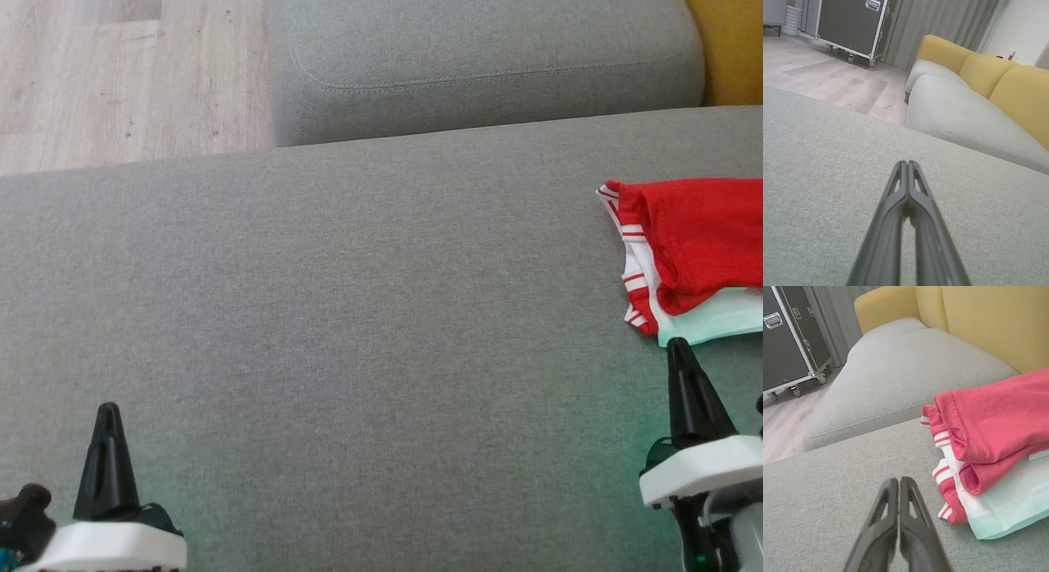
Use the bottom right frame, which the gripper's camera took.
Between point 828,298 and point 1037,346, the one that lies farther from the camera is point 828,298.
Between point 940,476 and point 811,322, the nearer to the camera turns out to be point 940,476.
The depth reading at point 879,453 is 331 mm.
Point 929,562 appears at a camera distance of 62 mm.
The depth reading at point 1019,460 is 181 mm.
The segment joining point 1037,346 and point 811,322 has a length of 2844 mm.
